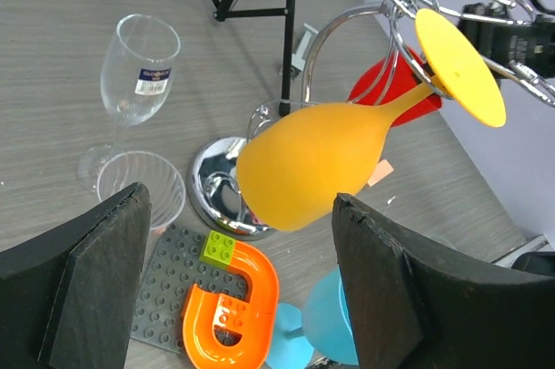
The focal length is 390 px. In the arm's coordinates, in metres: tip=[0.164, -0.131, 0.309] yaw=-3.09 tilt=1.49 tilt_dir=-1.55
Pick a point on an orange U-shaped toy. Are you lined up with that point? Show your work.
Orange U-shaped toy: pixel (214, 310)
Spot straight below the gripper: (118, 337)
Offset right in the picture ≈ 0.089 m
Offset up in the picture ≈ 0.027 m
Picture right, in the arm's axes = (cos(yaw), sin(yaw)) = (cos(-3.09), sin(-3.09)) = (-0.999, -0.052)
Picture up, in the arm's axes = (-sin(yaw), cos(yaw)) = (0.052, -0.999)
Move = offset right × picture right + offset up × picture up = 0.089 × (-0.999, -0.052) + 0.027 × (0.052, -0.999) = (-0.088, -0.032) m
Target = tip + move = (0.164, -0.131) + (-0.088, -0.032) = (0.076, -0.163) m
Length of the move = √((-0.088)² + (-0.032)²) = 0.094 m
Lined up (within 0.02 m)? 0.094 ≥ 0.02, so no
